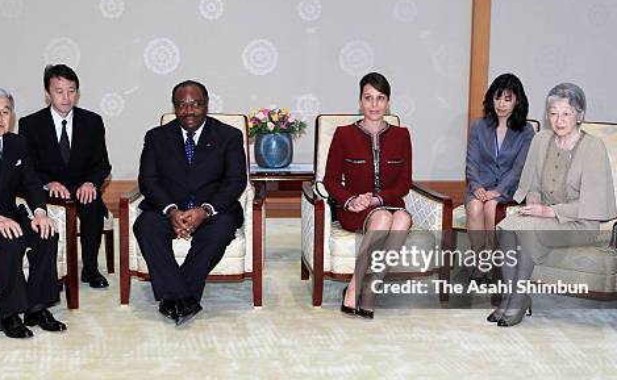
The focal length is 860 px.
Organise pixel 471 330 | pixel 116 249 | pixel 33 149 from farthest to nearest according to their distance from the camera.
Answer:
pixel 116 249 > pixel 33 149 > pixel 471 330

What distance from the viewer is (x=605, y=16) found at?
25.7 feet

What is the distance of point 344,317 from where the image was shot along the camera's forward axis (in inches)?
185

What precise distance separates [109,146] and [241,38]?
1521mm

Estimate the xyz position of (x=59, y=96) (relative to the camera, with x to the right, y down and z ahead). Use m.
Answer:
(-1.54, -0.58, 5.29)

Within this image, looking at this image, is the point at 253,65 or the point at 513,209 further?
the point at 253,65

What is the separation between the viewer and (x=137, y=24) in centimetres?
748

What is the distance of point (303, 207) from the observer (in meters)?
5.36

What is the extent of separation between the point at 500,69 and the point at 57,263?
467 cm

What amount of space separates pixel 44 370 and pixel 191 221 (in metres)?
1.21

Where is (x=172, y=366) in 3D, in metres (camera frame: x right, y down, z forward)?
(-0.61, 0.80, 3.89)

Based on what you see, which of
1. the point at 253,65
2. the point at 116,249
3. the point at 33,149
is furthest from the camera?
the point at 253,65

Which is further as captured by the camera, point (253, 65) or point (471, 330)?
point (253, 65)

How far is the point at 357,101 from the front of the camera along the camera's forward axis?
7.71m

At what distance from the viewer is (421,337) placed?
4.36m

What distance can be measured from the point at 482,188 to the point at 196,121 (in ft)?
6.00

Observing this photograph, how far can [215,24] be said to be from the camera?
7.53 m

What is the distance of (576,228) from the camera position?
4.58 m

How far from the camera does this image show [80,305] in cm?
489

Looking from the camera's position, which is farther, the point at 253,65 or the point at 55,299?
the point at 253,65

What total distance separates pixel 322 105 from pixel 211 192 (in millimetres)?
2923

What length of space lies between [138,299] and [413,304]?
1604 mm

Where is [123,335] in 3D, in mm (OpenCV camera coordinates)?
(-938, 739, 4340)
